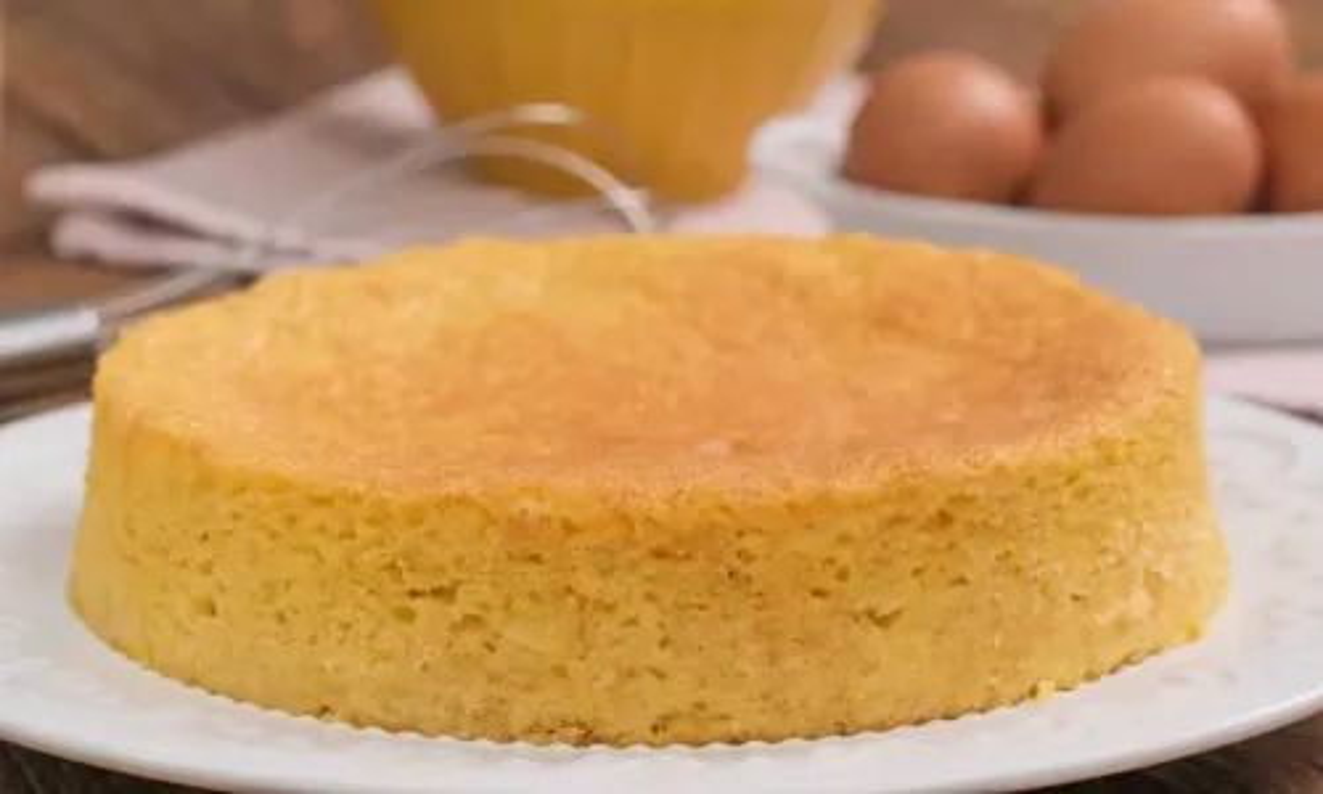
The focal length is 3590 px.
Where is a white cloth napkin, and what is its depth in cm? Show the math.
Pixel: (313, 165)
Edge pixels: (27, 189), (821, 213)
Apparent size = sqrt((821 - 27)^2 + (213 - 189)^2) = 794 px
Physical size ≈ 23.2 cm
Depth = focal length * physical size / apparent size = 3590 * 23.2 / 794 = 104.9 cm
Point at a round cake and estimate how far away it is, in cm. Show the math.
Pixel: (652, 490)
Edge pixels: (88, 498), (1207, 483)
Apparent size = sqrt((1207 - 88)^2 + (498 - 483)^2) = 1119 px
Physical size ≈ 19.9 cm
Depth = focal length * physical size / apparent size = 3590 * 19.9 / 1119 = 63.8 cm
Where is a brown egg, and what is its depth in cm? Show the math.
Pixel: (1154, 154)
Edge pixels: (1038, 170), (1258, 138)
Apparent size = sqrt((1258 - 1038)^2 + (170 - 138)^2) = 222 px
Physical size ≈ 5.6 cm
Depth = focal length * physical size / apparent size = 3590 * 5.6 / 222 = 90.6 cm
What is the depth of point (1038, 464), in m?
0.629
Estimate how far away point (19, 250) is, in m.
1.062
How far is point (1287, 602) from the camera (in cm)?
65.9
